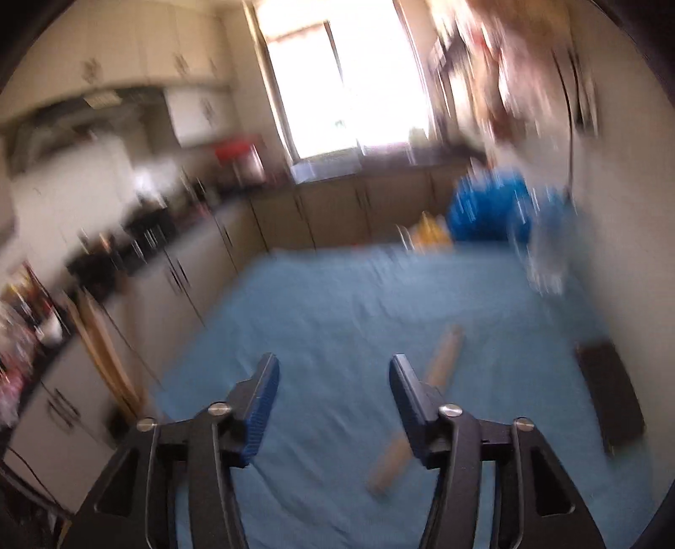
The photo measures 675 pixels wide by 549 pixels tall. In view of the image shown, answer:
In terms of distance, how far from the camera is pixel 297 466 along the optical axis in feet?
0.708

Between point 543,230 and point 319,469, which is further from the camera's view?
point 543,230

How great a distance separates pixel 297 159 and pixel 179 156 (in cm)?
95.5

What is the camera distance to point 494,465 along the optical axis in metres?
0.165

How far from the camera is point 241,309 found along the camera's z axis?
1.563 ft

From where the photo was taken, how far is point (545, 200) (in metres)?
0.286

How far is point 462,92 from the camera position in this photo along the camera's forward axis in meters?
0.992

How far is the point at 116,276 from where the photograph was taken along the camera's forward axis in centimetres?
77.7

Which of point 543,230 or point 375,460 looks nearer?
point 375,460

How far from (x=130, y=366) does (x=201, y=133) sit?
1.495 m

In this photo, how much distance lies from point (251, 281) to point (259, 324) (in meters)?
0.170

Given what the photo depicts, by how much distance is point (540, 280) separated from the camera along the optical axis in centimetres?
34.2

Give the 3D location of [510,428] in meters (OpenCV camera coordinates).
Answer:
(0.061, 0.047, 0.065)

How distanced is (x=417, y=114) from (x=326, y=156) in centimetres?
78.0

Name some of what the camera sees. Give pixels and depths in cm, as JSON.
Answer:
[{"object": "wooden-handled utensil", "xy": [441, 359], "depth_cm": 28.6}, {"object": "blue cloth", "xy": [338, 304], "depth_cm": 42.8}]

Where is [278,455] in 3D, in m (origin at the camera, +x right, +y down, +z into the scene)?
(-0.057, 0.171, 0.229)

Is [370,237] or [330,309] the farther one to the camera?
[370,237]

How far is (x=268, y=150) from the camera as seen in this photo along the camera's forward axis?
183.0 centimetres
